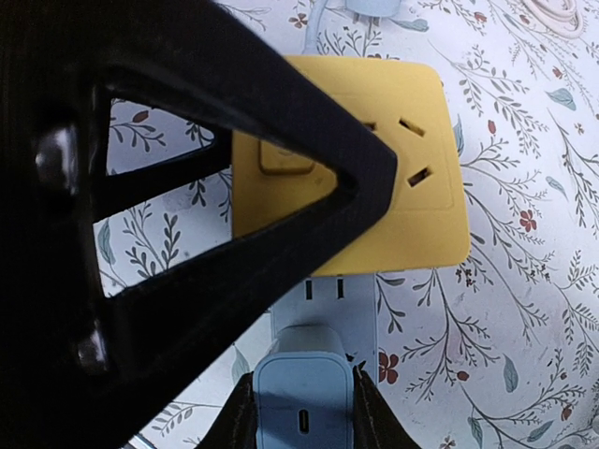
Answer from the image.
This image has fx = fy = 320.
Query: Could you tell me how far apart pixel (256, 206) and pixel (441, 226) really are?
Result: approximately 4 centimetres
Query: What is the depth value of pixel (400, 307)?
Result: approximately 16 centimetres
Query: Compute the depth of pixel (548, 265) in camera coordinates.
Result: approximately 16 centimetres
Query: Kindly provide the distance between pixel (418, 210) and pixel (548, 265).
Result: approximately 16 centimetres
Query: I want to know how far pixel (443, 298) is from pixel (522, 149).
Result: approximately 11 centimetres
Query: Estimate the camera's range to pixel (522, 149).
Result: approximately 17 centimetres
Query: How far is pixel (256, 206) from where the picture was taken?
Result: approximately 7 centimetres
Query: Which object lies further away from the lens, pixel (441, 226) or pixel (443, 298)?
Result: pixel (443, 298)
